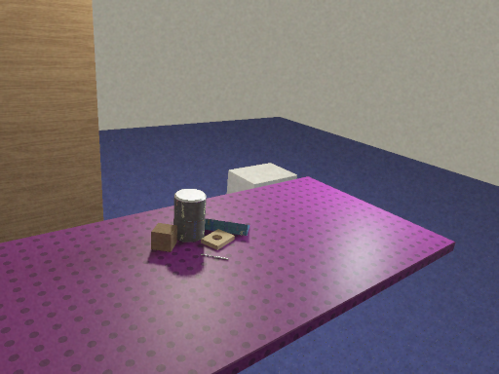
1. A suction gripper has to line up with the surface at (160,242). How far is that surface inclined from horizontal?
~90°
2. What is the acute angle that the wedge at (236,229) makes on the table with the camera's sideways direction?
~8°
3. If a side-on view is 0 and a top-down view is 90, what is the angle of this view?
~22°
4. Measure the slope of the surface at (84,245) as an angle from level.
~0°
